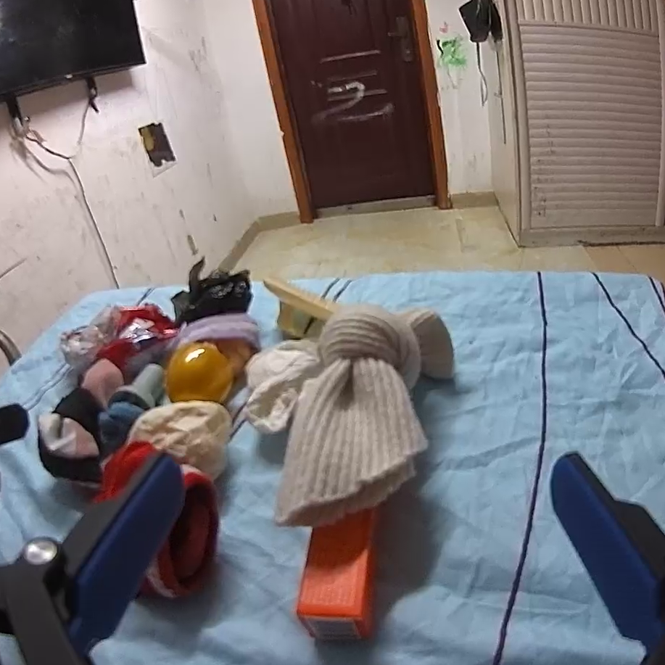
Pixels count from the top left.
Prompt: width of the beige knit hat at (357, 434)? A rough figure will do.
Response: 2 inches

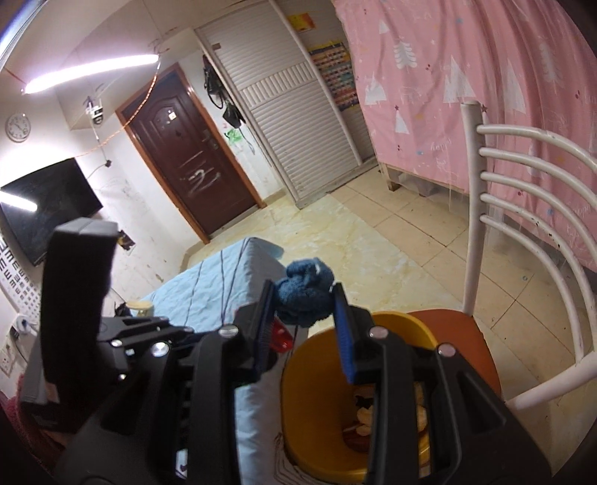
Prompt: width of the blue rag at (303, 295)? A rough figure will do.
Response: 1 inch

